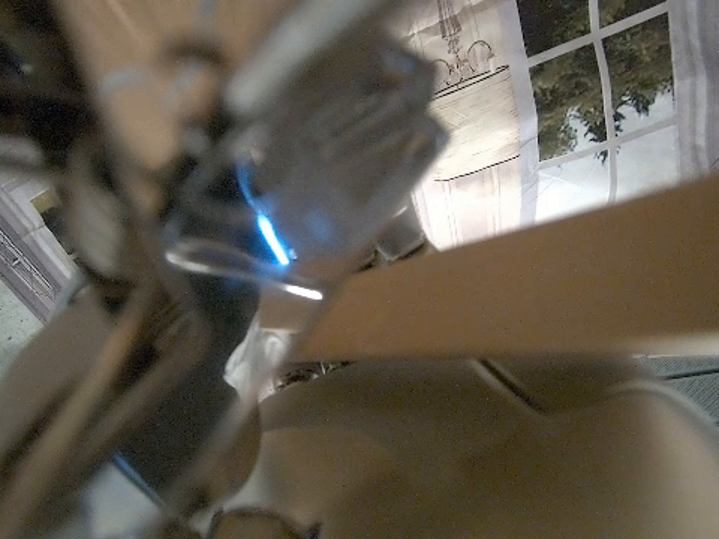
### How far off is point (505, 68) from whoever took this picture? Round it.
46 centimetres

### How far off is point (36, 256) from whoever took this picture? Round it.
65 centimetres

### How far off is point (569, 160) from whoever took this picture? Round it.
51 centimetres

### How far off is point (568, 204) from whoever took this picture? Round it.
54 centimetres

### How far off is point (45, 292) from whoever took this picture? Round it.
69 centimetres

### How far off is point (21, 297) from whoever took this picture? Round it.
68 centimetres

